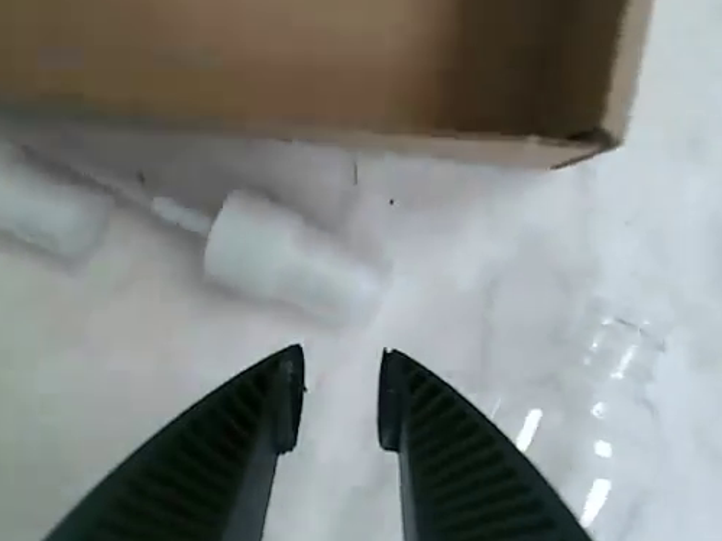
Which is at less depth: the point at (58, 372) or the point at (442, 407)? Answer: point at (442, 407)
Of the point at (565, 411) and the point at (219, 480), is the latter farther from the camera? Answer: no
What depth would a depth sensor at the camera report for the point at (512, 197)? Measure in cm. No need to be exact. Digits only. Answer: 16
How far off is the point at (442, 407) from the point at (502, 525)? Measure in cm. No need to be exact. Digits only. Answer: 3
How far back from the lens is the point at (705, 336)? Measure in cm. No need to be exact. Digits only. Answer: 16
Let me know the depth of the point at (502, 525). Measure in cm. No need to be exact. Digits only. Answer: 9
